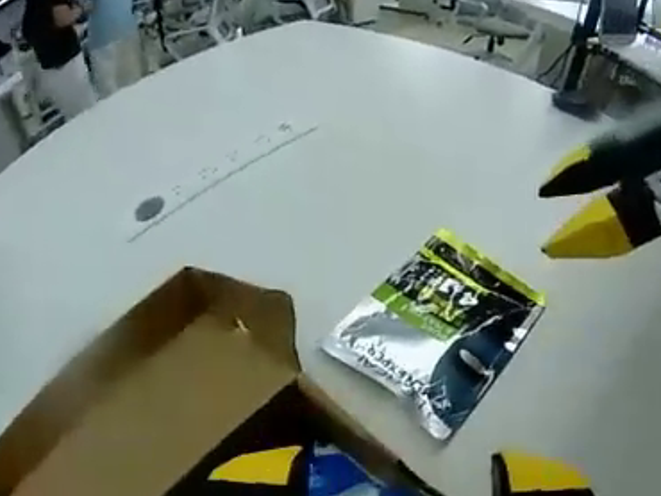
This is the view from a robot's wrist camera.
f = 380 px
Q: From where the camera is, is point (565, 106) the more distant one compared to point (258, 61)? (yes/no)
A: No
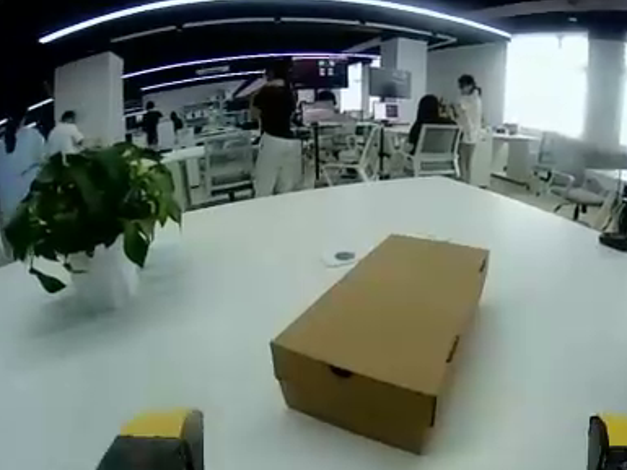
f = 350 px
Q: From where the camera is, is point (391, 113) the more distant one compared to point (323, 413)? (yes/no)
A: Yes
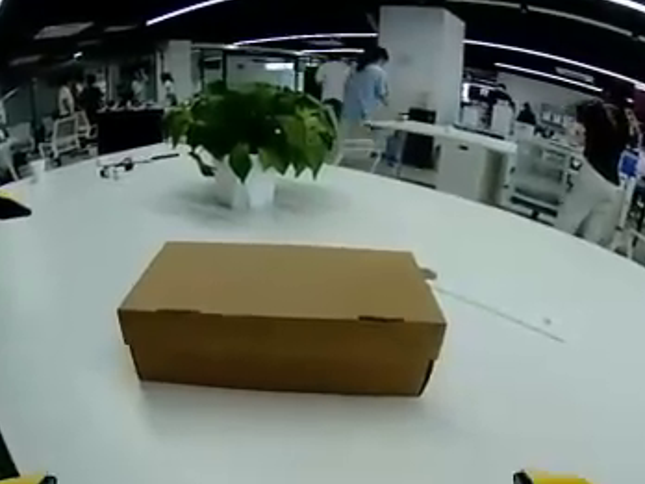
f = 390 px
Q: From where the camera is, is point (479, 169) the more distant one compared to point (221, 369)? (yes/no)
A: Yes
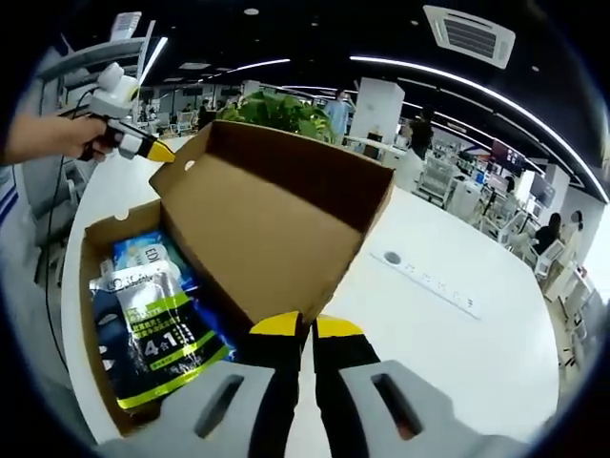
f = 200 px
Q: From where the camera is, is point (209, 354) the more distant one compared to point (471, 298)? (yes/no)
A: No
